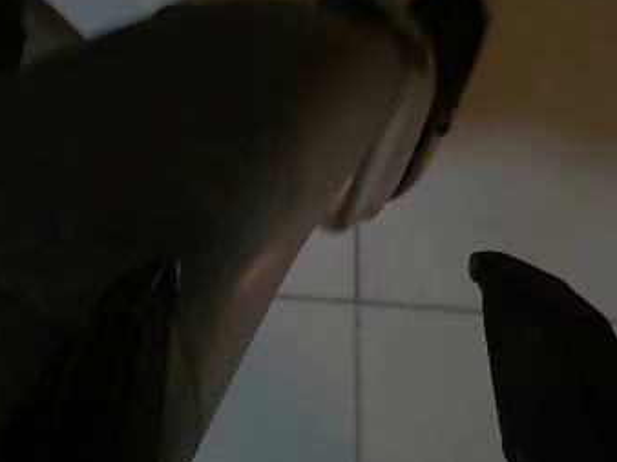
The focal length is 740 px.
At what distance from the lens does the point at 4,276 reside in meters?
0.11

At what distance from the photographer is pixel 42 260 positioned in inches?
4.56

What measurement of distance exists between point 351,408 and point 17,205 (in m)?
0.65

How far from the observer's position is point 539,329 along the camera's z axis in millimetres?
92

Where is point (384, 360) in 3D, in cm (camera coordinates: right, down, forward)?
(7.2, 12.1, 71.8)

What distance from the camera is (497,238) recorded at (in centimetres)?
65.7

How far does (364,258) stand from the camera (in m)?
0.69

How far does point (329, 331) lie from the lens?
2.381 feet

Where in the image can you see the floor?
(559,108)

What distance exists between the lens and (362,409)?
738 millimetres

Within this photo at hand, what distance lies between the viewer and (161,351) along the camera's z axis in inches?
3.81

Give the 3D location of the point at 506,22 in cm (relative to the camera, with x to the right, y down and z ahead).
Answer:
(16.2, -17.2, 59.9)
